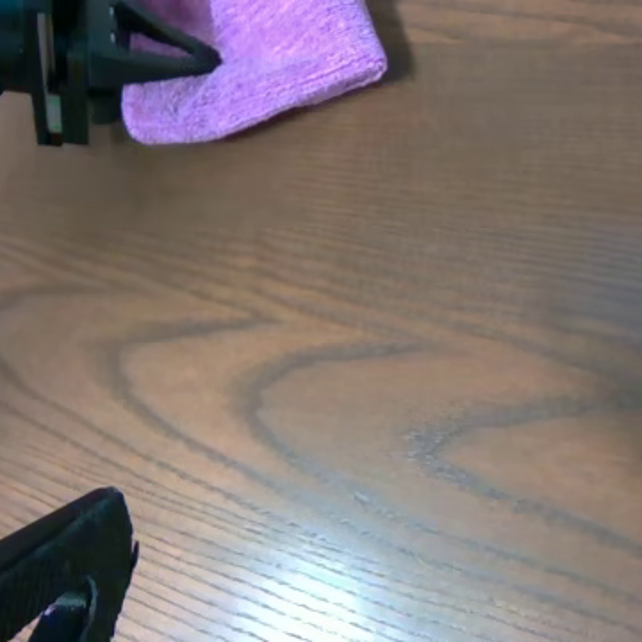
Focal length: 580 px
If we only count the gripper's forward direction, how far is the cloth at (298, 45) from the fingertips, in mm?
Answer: Around 291 mm
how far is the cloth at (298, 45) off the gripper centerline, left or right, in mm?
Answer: 62 mm to the left
